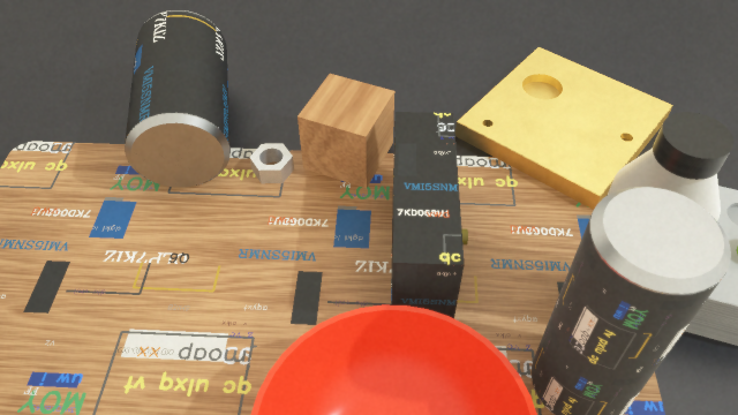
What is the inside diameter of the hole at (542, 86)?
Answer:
3.0 cm.
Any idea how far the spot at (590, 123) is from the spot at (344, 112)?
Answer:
18.0 cm.
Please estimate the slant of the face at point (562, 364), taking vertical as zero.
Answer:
0 deg.
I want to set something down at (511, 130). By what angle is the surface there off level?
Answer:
0 deg.
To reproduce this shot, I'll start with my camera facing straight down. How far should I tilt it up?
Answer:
40 deg.
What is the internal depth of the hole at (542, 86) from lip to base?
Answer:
0.7 cm.
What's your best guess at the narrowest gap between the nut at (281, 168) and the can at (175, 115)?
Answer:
1.5 cm.
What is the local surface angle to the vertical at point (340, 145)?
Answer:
0 deg.
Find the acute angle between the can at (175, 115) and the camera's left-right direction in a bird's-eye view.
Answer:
81 deg.
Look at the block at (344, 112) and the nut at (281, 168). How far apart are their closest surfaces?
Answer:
0.6 cm.
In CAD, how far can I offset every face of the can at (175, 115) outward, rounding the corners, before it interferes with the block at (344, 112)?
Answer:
4.6 cm.
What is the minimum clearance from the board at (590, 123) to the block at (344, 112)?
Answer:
4.6 cm.
